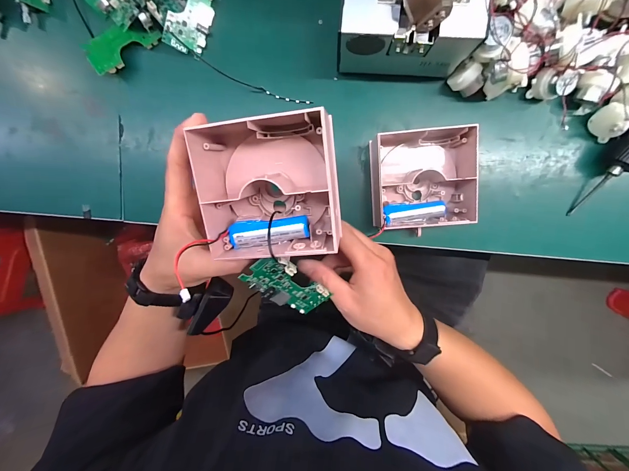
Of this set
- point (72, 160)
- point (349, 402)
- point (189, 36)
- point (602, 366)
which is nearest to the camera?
point (349, 402)

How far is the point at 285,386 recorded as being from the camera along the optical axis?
0.868 feet

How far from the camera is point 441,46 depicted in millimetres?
259

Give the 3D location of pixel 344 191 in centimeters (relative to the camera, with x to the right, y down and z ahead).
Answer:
(3.8, -5.5, 33.5)

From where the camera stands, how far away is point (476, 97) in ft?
0.996

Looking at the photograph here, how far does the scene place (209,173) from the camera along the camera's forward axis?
21.3 cm

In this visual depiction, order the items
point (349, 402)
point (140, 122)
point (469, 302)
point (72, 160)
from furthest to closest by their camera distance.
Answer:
point (72, 160), point (469, 302), point (140, 122), point (349, 402)

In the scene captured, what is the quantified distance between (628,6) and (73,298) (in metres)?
1.301

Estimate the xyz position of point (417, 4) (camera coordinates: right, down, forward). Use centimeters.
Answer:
(8.2, -18.4, 21.4)

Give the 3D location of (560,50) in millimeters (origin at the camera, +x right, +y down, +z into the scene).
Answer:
(232, -175, 253)

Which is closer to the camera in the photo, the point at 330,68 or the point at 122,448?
the point at 122,448

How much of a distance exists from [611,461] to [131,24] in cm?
186.0

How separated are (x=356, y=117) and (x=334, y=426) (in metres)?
0.322

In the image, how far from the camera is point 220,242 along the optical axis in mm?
223

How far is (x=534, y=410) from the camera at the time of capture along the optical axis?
303mm

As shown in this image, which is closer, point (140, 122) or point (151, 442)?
point (151, 442)

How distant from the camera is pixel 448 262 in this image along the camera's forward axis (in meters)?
0.457

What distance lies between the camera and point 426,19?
8.77 inches

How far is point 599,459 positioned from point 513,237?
1.388 m

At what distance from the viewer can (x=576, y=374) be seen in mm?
1055

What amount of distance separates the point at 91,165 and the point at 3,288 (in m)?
0.659

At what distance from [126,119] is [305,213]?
0.283 m

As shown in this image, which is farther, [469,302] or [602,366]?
[602,366]
